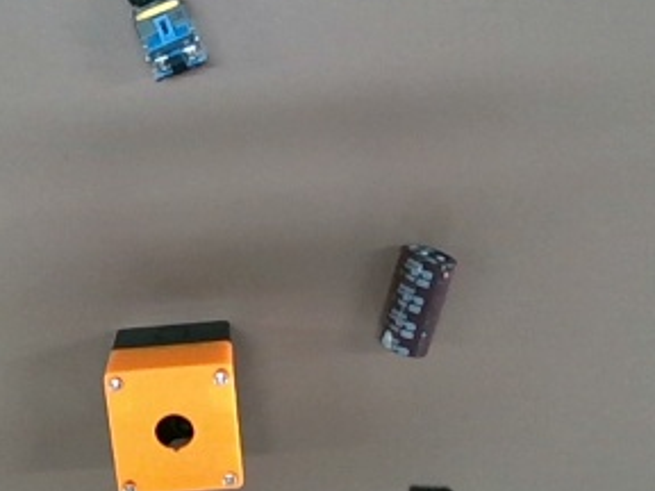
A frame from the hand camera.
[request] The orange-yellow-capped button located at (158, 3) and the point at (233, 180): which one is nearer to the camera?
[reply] Of the orange-yellow-capped button located at (158, 3) and the point at (233, 180), the camera is closer to the orange-yellow-capped button located at (158, 3).
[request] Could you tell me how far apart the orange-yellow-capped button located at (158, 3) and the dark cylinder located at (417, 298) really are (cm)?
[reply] The 3D distance between the orange-yellow-capped button located at (158, 3) and the dark cylinder located at (417, 298) comes to 22.5 centimetres.
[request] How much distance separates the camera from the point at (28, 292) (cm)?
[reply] The camera sees the point at (28, 292) at a depth of 51.9 centimetres.
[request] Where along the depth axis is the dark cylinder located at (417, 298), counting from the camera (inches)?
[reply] The dark cylinder located at (417, 298) lies at roughly 20.7 inches from the camera.
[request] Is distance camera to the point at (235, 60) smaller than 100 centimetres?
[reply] yes
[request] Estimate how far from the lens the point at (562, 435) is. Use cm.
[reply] The distance between the lens and the point at (562, 435) is 59.1 centimetres.
